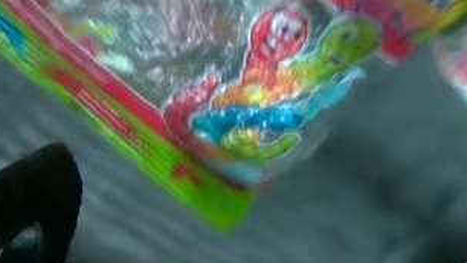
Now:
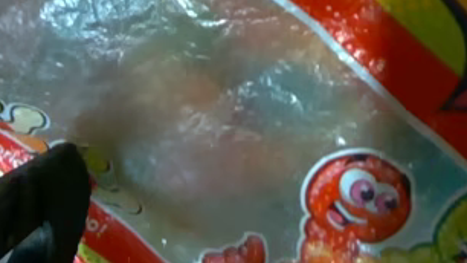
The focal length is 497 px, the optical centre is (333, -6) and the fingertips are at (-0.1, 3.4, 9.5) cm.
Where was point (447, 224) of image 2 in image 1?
[325, 41]
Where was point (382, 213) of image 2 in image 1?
[291, 40]
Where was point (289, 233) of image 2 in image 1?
[236, 62]
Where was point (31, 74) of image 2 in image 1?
out of view
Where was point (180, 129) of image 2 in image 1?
out of view
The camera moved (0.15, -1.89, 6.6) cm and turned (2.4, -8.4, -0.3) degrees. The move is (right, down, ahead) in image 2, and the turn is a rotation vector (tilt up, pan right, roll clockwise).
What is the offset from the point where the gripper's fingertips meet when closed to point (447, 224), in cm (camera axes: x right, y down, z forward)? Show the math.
In image 1: (325, 41)
Lens distortion: small
With the camera's turn undone = (325, 41) rotated by (-2.4, 8.4, 0.3) degrees = (398, 63)
Shift in y = 63 - 224 = -161 px
Pixels from centre = 63 - (-6) = 69 px
Depth = (focal length × move down - pixels from centre × move ahead) / shift = (497 × (-1.89) - 69 × 6.6) / (-161) = (-939.33 - 455.4) / (-161) = -1394.73 / (-161) = 8.7 cm
Right of the camera = (x - centre x) × depth / focal length = (447 - 333) × 8.7 / 497 = 2.0 cm
Down from the camera = (y - centre y) × depth / focal length = (224 - (-6)) × 8.7 / 497 = 4.0 cm
Offset = (right, down, depth) - fingertips = (2.0, 4.0, 8.7) - (-0.1, 3.4, 9.5) = (2.1, 0.6, -0.8) cm
If I closed now, would that point be between the fingertips? maybe
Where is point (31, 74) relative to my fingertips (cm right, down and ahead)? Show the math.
In image 1: out of view, so can't triangulate
Depth by eye ≈ 8.5 cm
Right of the camera = (x - centre x) × depth / focal length = (31 - 333) × 8.5 / 497 = -5.2 cm
Down from the camera = (y - centre y) × depth / focal length = (74 - (-6)) × 8.5 / 497 = 1.4 cm
Offset = (right, down, depth) - fingertips = (-5.2, 1.4, 8.5) - (-0.1, 3.4, 9.5) = (-5.1, -2.0, -1.0) cm
If I closed now, would that point be between the fingertips? no
